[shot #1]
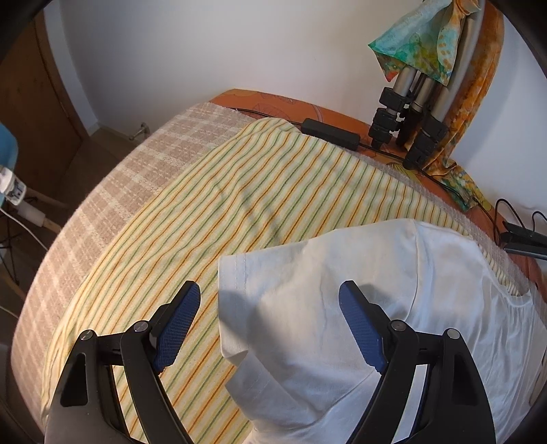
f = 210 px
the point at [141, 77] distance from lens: 15.7 inches
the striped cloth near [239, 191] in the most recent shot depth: 6.8 inches
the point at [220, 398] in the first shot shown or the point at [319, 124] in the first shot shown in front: the point at [220, 398] in the first shot shown
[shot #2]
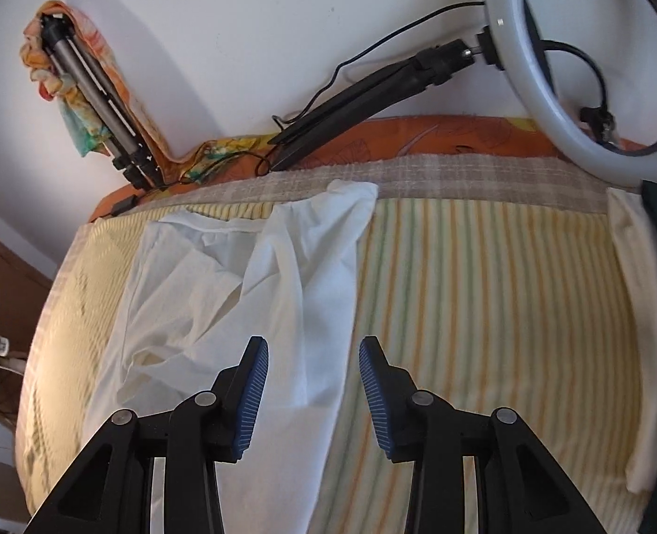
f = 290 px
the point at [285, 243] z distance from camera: 7.6 inches
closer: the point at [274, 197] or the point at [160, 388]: the point at [160, 388]
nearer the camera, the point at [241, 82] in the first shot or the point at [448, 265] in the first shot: the point at [448, 265] in the first shot
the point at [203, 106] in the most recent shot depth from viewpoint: 11.2 inches
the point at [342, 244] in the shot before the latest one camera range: 5.5 inches
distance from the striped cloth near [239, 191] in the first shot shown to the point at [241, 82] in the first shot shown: 10.1 inches
